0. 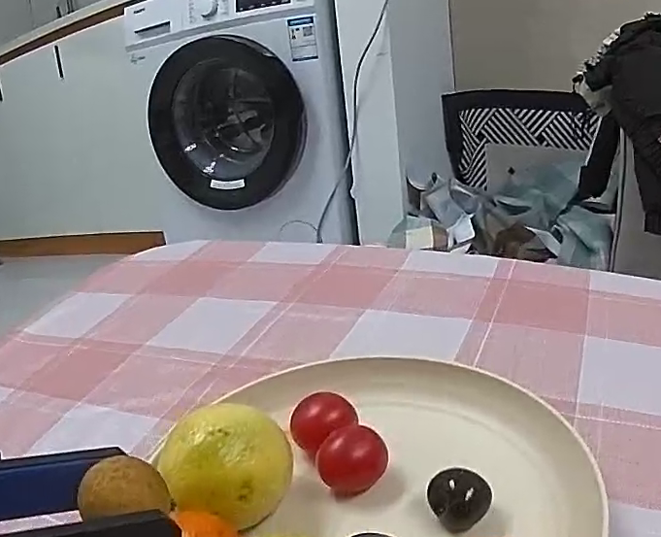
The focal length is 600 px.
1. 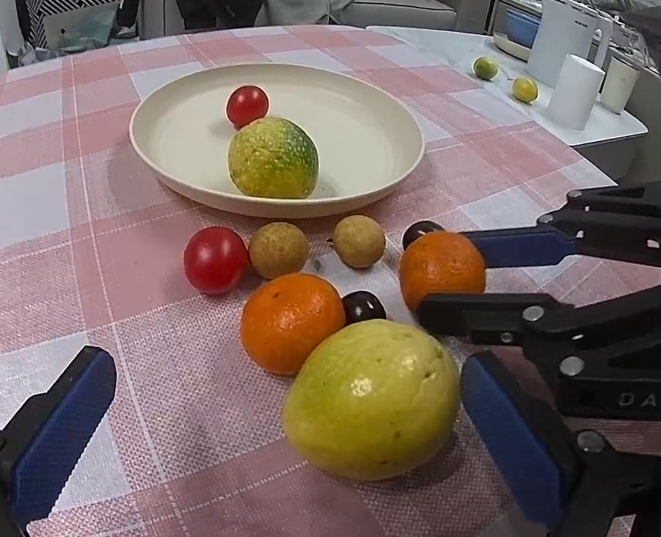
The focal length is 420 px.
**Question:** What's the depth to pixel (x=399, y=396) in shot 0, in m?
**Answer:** 0.31m.

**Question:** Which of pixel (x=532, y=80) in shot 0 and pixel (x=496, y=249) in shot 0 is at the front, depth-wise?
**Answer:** Pixel (x=496, y=249) in shot 0 is closer to the camera.

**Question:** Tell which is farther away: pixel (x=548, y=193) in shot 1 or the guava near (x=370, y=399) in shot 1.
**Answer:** I think pixel (x=548, y=193) in shot 1.

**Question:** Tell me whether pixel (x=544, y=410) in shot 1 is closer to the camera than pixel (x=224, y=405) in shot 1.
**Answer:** yes

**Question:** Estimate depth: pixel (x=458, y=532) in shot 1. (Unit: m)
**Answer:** I'd say 0.15m.

